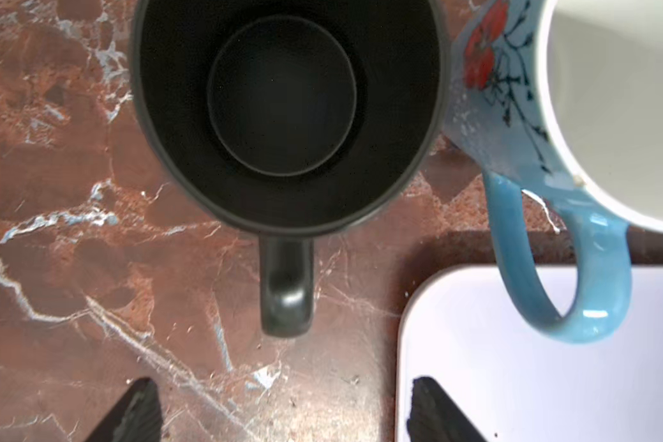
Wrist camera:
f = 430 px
Which way — left or right — should the gripper slide to avoid the light blue mug near <659, 78>?
[A] right
[B] left
Answer:
[B] left
To reach the light blue mug near <659, 78>, which way would the black mug near <289, 57> need to slide across the image, right or left?
[A] right
[B] left
Answer:
[A] right
With a forward move of 70 mm, do the fingertips end up short of where they'd be level with the black mug near <289, 57>?
[A] Yes
[B] No
Answer:
[A] Yes
Would the fingertips overshoot the level of the light blue mug near <659, 78> were the gripper moved 100 mm forward along its axis?
[A] Yes
[B] No
Answer:
[A] Yes
